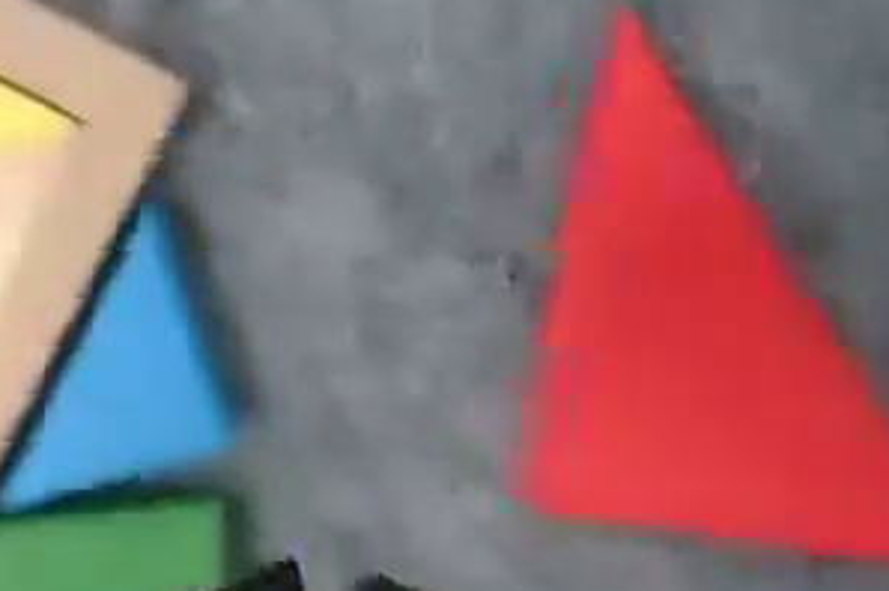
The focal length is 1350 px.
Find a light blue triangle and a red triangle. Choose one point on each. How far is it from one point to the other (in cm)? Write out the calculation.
Light blue triangle: pixel (135, 401), depth ≈ 18.2 cm
Red triangle: pixel (699, 401), depth ≈ 18.7 cm
Offset across the image ≈ 7.7 cm
Depth offset = 18.7 - 18.2 = 0.5 cm
Straight-line distance = sqrt(offset across the image^2 + depth offset^2) = sqrt(7.7^2 + 0.5^2) = 7.7 cm
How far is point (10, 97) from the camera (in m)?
0.170
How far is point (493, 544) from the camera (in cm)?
19.6
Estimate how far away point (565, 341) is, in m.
0.184
